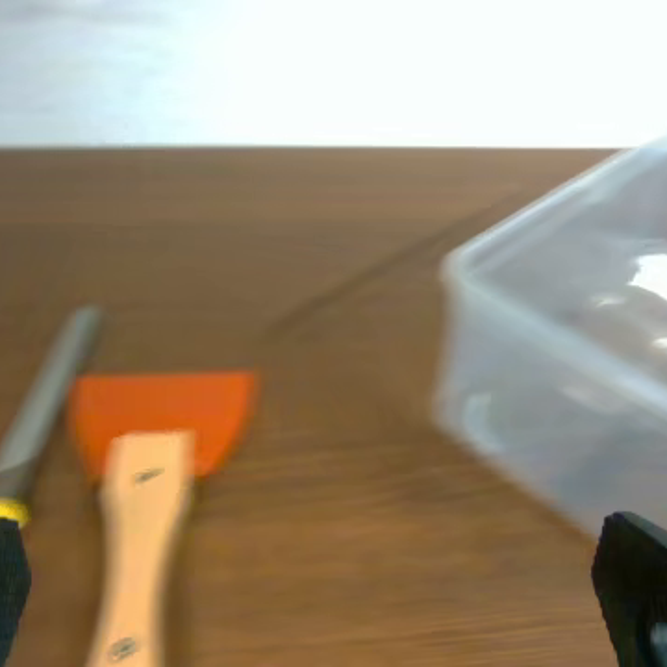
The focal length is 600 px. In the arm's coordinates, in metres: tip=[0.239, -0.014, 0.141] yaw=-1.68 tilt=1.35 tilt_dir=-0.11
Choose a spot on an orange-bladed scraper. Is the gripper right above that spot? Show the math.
Orange-bladed scraper: at (158, 423)
Going straight down, the gripper lands: below the picture
Offset right in the picture ≈ -0.072 m
Offset up in the picture ≈ 0.155 m
Picture right, in the arm's axes = (cos(yaw), sin(yaw)) = (cos(-1.68), sin(-1.68)) = (-0.109, -0.994)
Picture up, in the arm's axes = (-sin(yaw), cos(yaw)) = (0.994, -0.109)
Move = offset right × picture right + offset up × picture up = -0.072 × (-0.109, -0.994) + 0.155 × (0.994, -0.109) = (0.162, 0.055) m
Goal = tip + move = (0.239, -0.014) + (0.162, 0.055) = (0.401, 0.041) m
Distance to move = √(0.162² + 0.055²) = 0.171 m
Lined up (within 0.02 m)? 0.171 ≥ 0.02, so no
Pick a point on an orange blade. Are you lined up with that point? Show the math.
Orange blade: at (188, 401)
Going straight down, the gripper lands: below the picture
Offset right in the picture ≈ -0.060 m
Offset up in the picture ≈ 0.173 m
Picture right, in the arm's axes = (cos(yaw), sin(yaw)) = (cos(-1.68), sin(-1.68)) = (-0.109, -0.994)
Picture up, in the arm's axes = (-sin(yaw), cos(yaw)) = (0.994, -0.109)
Move = offset right × picture right + offset up × picture up = -0.060 × (-0.109, -0.994) + 0.173 × (0.994, -0.109) = (0.179, 0.041) m
Goal = tip + move = (0.239, -0.014) + (0.179, 0.041) = (0.418, 0.027) m
Distance to move = √(0.179² + 0.041²) = 0.184 m
Lined up (within 0.02 m)? 0.184 ≥ 0.02, so no
